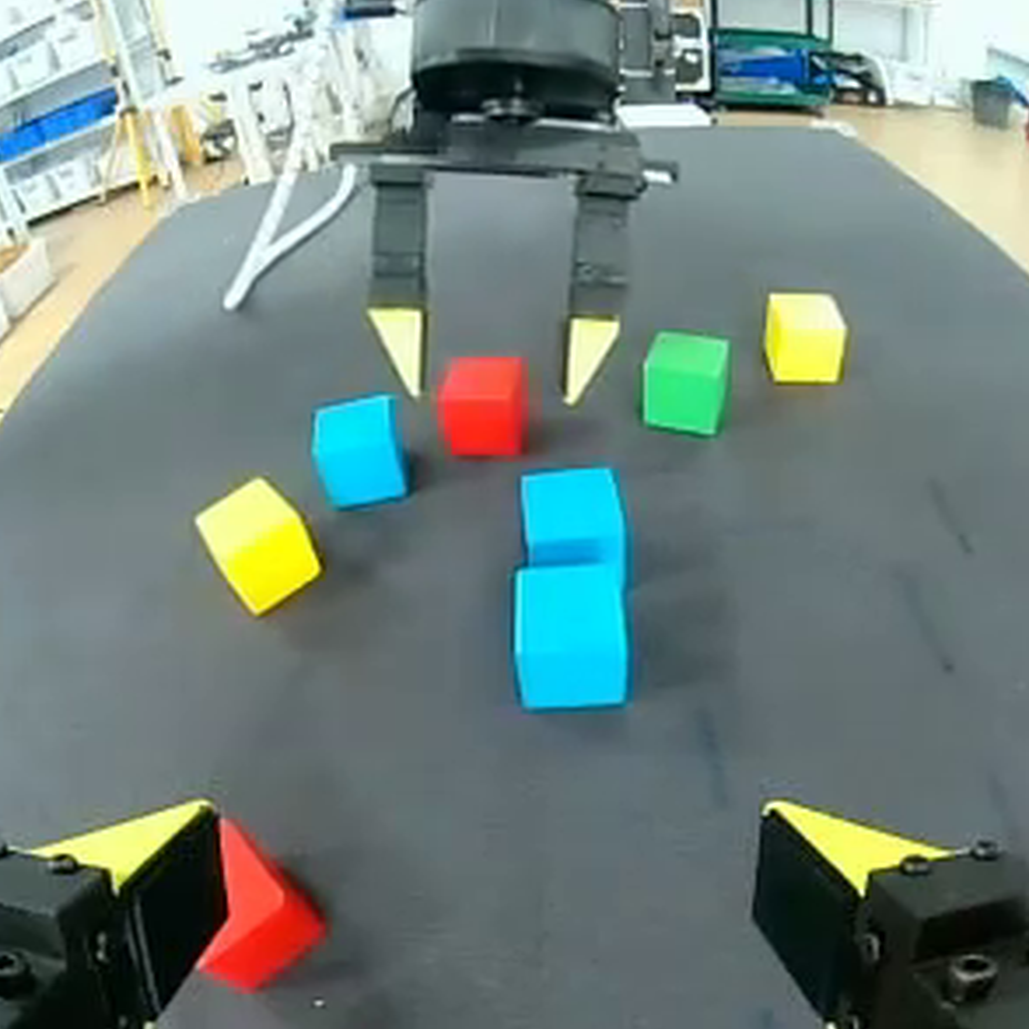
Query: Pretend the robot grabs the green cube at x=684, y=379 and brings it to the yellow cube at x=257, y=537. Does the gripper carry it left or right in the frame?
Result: Left.
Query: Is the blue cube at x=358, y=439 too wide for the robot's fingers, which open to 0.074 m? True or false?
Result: False.
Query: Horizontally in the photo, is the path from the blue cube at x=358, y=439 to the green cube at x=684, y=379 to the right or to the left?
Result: Right.
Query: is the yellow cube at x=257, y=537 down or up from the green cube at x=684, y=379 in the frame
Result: Down.
